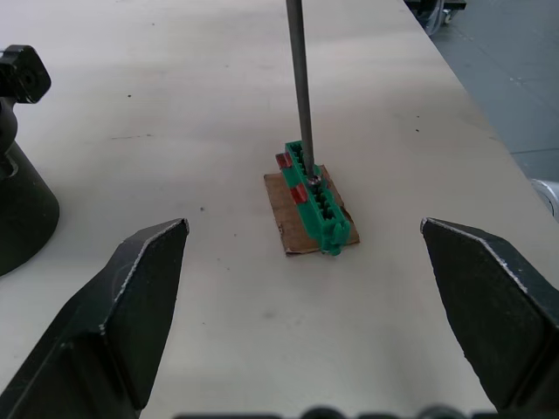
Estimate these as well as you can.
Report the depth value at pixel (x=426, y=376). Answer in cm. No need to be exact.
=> 10 centimetres
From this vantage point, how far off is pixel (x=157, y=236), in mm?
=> 85 millimetres
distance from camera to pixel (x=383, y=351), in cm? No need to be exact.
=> 10 centimetres
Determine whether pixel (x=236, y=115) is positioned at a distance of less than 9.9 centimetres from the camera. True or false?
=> false
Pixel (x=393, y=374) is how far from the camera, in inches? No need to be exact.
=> 4 inches
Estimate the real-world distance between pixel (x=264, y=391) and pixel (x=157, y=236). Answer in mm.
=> 54 millimetres
